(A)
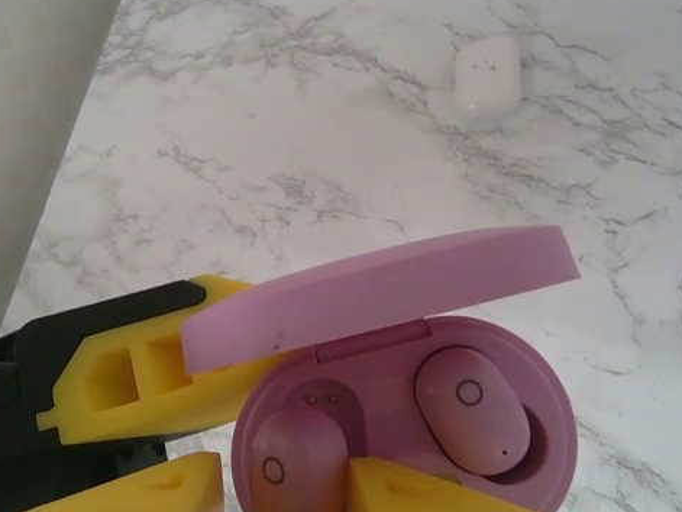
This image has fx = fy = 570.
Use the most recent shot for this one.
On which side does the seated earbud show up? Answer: Right
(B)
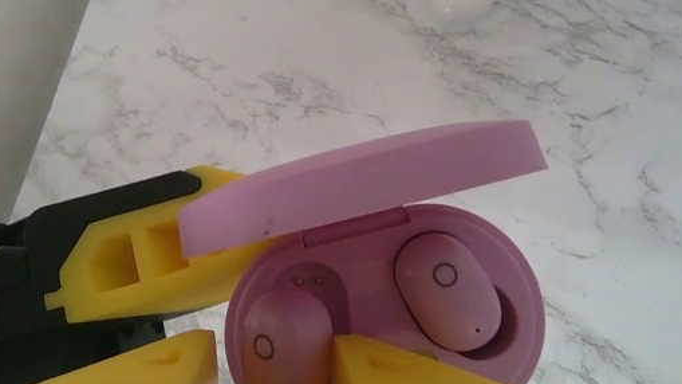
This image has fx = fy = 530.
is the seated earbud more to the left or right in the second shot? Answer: Right
